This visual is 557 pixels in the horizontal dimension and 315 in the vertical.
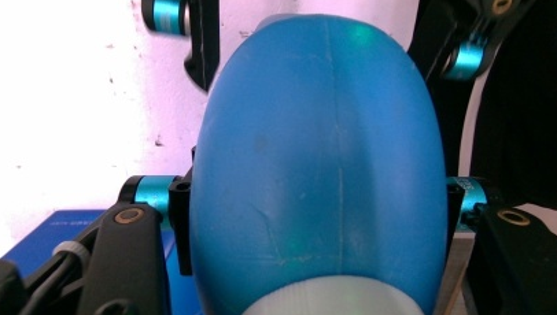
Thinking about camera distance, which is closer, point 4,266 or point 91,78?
point 4,266

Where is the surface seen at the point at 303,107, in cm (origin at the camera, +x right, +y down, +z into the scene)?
(0.6, -1.1, 6.7)

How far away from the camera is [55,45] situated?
27.1cm

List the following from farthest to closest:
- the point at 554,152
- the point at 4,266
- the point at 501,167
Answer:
the point at 501,167, the point at 554,152, the point at 4,266

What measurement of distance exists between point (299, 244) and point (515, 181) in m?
0.420

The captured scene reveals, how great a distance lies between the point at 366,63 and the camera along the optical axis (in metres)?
0.071

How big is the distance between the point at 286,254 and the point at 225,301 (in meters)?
0.019

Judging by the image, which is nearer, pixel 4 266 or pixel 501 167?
pixel 4 266

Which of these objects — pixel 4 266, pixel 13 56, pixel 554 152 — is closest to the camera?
pixel 4 266

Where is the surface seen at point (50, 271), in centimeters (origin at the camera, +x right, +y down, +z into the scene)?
(-5.1, 2.6, 6.5)

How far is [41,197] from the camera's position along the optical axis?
13.07 inches

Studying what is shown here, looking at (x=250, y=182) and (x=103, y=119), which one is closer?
(x=250, y=182)

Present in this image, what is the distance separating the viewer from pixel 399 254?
0.210 feet

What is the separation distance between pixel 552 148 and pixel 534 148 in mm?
15

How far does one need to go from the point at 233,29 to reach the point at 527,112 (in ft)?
1.067

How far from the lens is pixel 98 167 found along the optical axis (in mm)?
321

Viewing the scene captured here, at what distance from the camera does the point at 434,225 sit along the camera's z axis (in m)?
0.068

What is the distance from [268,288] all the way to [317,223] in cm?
1.7

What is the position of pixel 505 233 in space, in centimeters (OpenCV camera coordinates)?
(5.2, 1.7, 6.8)

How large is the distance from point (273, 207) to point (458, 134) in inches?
14.63

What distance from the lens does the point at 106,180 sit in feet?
1.075

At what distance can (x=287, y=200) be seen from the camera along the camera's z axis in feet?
0.209

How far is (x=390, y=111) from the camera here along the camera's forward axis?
0.068 metres
